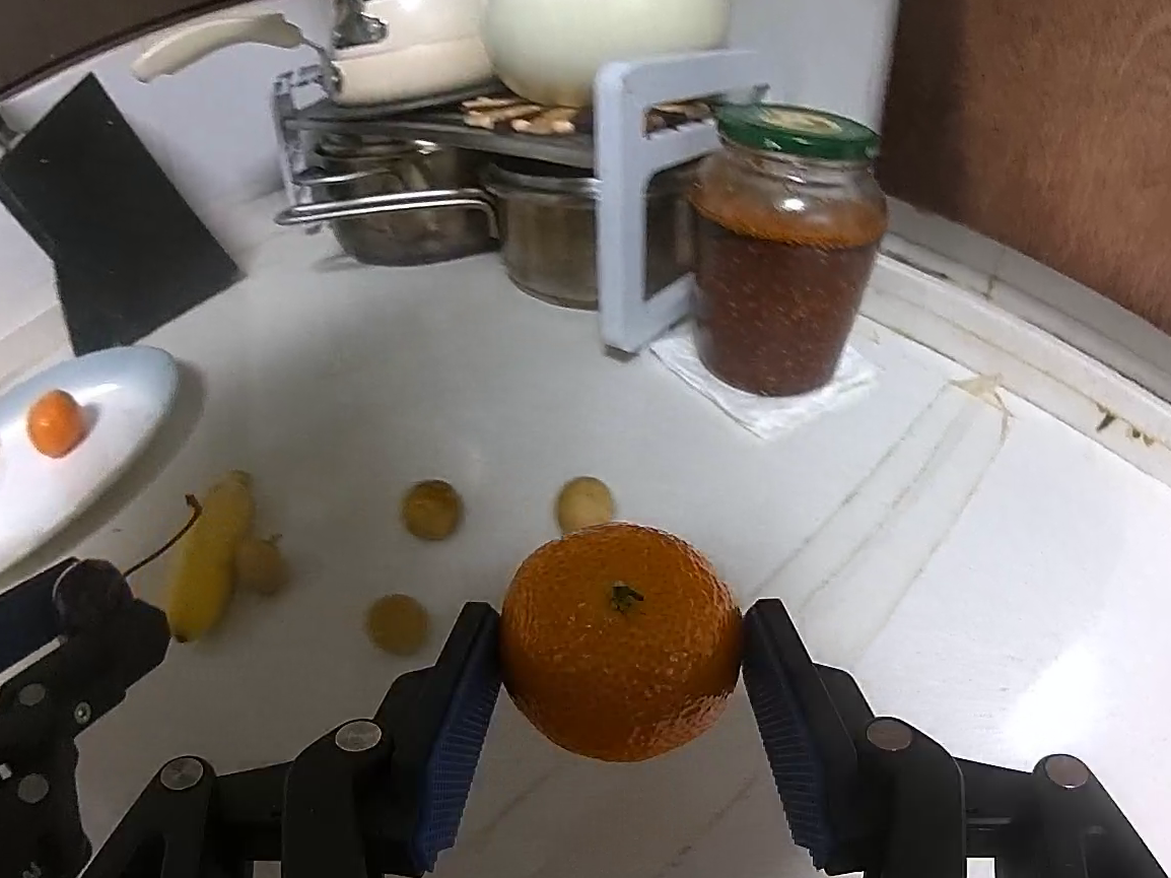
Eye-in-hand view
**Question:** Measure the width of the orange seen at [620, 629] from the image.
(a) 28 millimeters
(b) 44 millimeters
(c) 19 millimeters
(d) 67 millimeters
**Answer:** (b)

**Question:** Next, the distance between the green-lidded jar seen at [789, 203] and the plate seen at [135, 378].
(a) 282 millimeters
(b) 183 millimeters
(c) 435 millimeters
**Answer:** (c)

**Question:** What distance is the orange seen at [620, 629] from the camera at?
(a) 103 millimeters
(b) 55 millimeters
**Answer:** (a)

